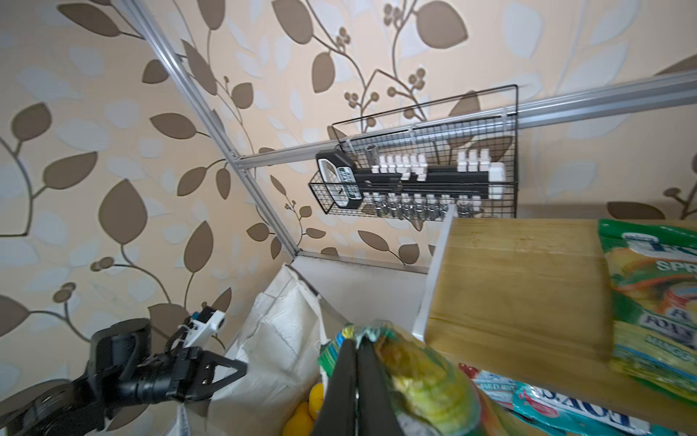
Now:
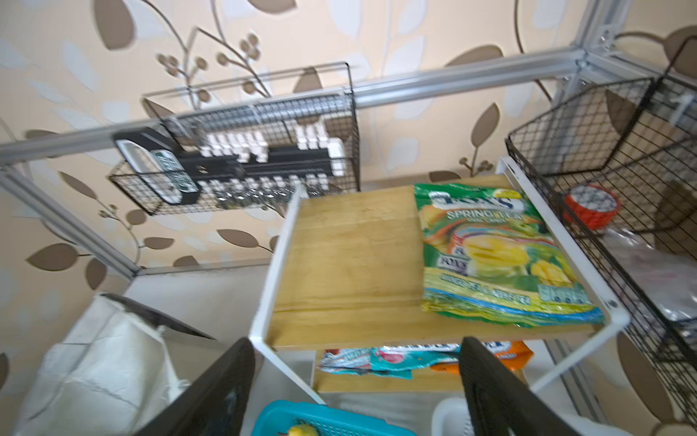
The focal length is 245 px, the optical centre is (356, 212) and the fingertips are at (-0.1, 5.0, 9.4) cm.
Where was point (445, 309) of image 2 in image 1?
[650, 379]
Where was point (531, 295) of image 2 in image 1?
out of view
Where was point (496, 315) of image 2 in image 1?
out of view
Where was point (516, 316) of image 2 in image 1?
out of view
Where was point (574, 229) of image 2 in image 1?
out of view
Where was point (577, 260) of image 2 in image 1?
out of view
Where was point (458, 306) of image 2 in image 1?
[674, 382]
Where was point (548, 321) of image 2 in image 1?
out of view
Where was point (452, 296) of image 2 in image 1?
[664, 367]
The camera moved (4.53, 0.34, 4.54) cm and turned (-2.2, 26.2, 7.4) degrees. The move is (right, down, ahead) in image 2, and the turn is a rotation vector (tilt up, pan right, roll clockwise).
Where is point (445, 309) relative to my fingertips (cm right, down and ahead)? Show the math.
In image 1: (650, 379)
Lens distortion: small
With the camera's turn undone = (650, 379) rotated by (2.2, -26.2, -7.4) degrees = (473, 297)
Shift in x = 473 - 445 = 28 px
Pixels from centre = 473 - 356 = 117 px
Depth = (focal length * move right - pixels from centre * move ahead) / shift = (245 * 4.53 - 117 * 4.54) / 28 = (1109.85 - 531.18) / 28 = 578.67 / 28 = 20.7 cm
Right of the camera: about 7.5 cm
Down from the camera: about 7.7 cm
Offset = (right, down, depth) - fingertips = (7.5, 7.7, 20.7) - (-0.1, 5.0, 9.4) = (7.6, 2.7, 11.3) cm
Between the fingers? no
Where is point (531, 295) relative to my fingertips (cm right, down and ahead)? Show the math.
In image 1: out of view, so can't triangulate
Depth: about 19.5 cm
Right of the camera: about 13.9 cm
Down from the camera: about 6.3 cm
Offset = (right, down, depth) - fingertips = (13.9, 6.3, 19.5) - (-0.1, 5.0, 9.4) = (14.0, 1.3, 10.1) cm
Between the fingers? no
